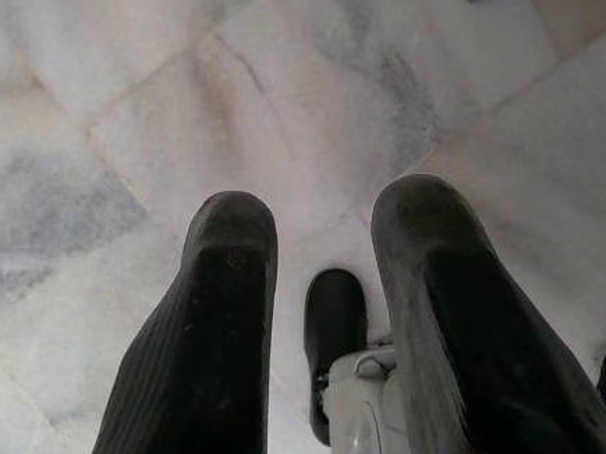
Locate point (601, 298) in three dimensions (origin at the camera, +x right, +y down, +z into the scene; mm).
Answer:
(341, 82, 665)

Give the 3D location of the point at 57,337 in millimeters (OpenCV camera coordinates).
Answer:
(-293, 132, 675)

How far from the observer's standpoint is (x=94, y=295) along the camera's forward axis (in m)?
0.674

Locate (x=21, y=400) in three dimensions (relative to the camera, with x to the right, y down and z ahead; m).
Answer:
(-0.336, 0.206, 0.677)

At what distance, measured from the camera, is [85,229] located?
67.5cm

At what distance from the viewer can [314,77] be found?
0.672 metres

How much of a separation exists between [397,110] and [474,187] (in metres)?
0.127

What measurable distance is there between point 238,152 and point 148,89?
136mm

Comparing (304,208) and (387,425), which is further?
(304,208)

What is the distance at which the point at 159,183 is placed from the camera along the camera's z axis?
67.3cm

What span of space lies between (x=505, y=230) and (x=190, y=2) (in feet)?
1.529

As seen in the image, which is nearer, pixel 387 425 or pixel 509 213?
pixel 387 425

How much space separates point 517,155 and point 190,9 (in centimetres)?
43.0

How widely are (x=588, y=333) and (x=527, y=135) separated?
0.237m

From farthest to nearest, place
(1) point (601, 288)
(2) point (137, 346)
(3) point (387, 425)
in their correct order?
(1) point (601, 288) > (3) point (387, 425) > (2) point (137, 346)

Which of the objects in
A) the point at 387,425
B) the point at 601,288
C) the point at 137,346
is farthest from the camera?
the point at 601,288

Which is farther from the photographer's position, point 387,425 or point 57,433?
point 57,433

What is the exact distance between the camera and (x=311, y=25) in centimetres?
67.3

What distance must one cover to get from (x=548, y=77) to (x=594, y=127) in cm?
7.9

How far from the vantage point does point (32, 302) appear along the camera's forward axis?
2.218 feet

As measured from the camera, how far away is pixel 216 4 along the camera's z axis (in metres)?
0.674

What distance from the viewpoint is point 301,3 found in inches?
26.51

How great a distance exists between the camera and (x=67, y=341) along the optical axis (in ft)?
2.215
